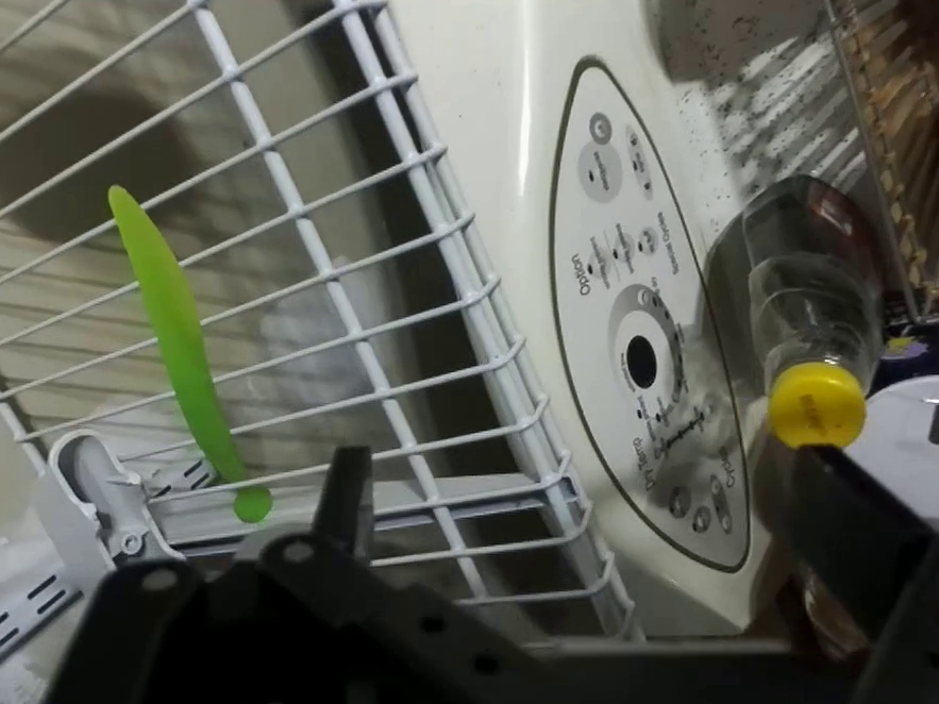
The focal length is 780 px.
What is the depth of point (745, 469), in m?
0.550
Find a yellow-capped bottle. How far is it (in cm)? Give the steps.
Pixel: (814, 281)
Endpoints: (751, 317), (881, 306)
Size in pixels = √((881 − 751)² + (317 − 306)²) = 130 px
Actual size ≈ 6.5 cm
Distance = focal length × actual size ÷ size in pixels = 780 × 6.5 ÷ 130 = 39.0 cm
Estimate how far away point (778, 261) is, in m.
0.383
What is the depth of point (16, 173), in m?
0.489
